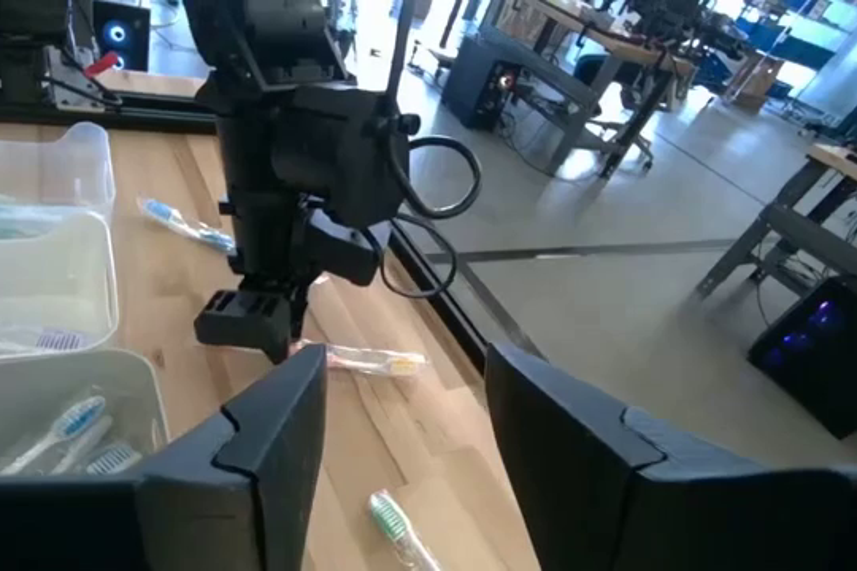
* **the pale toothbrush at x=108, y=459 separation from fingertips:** 26.6 cm.
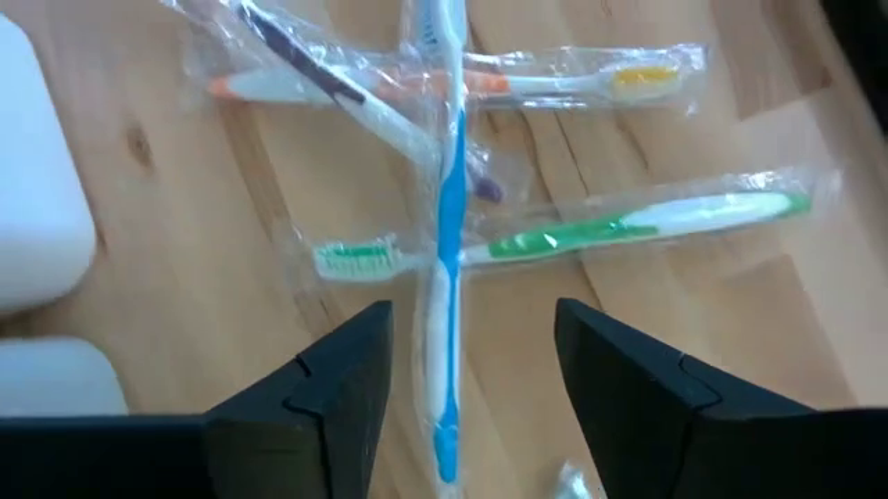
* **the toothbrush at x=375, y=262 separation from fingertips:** 7.2 cm.
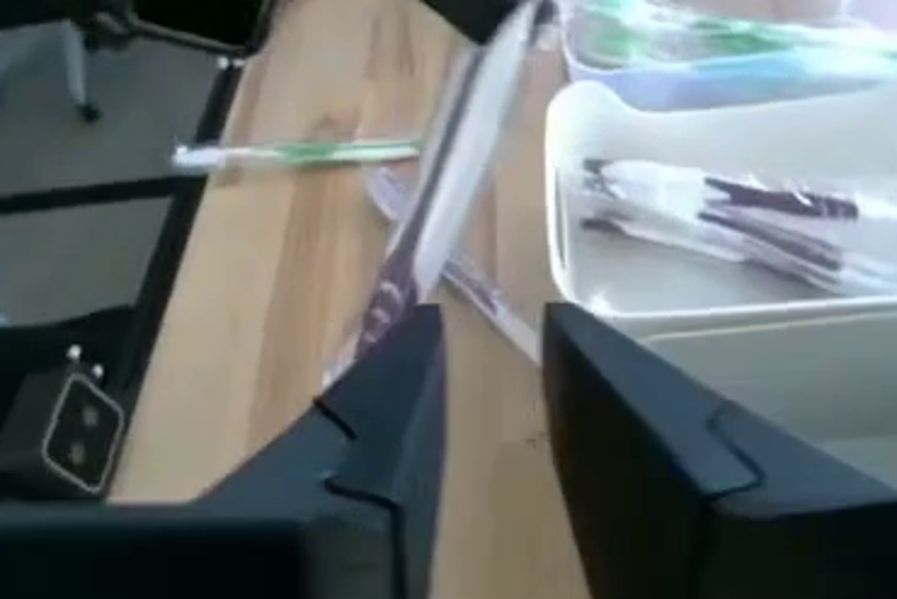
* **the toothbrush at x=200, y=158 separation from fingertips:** 44.1 cm.
